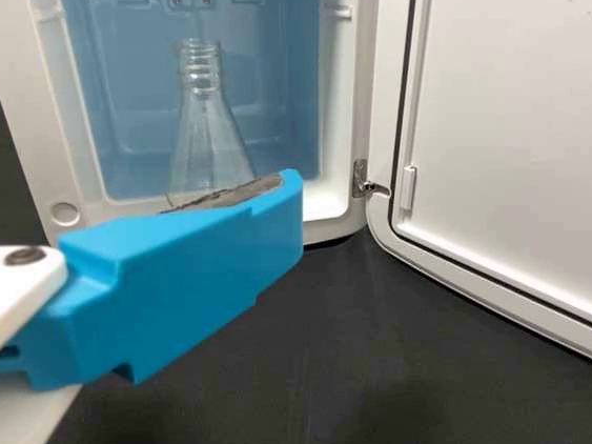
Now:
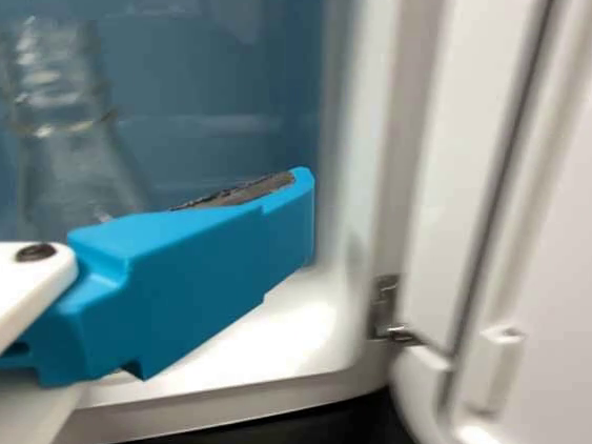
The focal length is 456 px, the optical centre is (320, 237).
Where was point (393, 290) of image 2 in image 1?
[362, 168]
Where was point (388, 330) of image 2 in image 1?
[363, 186]
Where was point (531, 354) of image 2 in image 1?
[421, 176]
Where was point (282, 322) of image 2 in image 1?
[309, 197]
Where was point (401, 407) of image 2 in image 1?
[372, 228]
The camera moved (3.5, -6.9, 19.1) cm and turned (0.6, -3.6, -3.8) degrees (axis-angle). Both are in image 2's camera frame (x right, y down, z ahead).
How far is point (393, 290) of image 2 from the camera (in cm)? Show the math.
Match in image 1: (362, 168)
Lens distortion: small
Without the rotation = (362, 168) rotated by (-0.6, 3.6, 3.8) degrees = (395, 176)
Parallax in y = 176 - 290 = -114 px
Pixels from centre = 176 - 237 = -61 px
Depth = (focal length * move down - pixels from centre * move ahead) / parallax = (456 * (-6.9) - (-61) * 19.1) / (-114) = (-3146.4 - (-1165.1)) / (-114) = -1981.3 / (-114) = 17.4 cm
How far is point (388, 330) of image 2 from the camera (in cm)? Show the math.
Match in image 1: (363, 186)
Lens distortion: small
Without the rotation = (363, 186) rotated by (-0.6, 3.6, 3.8) degrees = (395, 194)
Parallax in y = 194 - 330 = -136 px
Pixels from centre = 194 - 237 = -43 px
Depth = (focal length * move down - pixels from centre * move ahead) / parallax = (456 * (-6.9) - (-43) * 19.1) / (-136) = (-3146.4 - (-821.3)) / (-136) = -2325.1 / (-136) = 17.1 cm
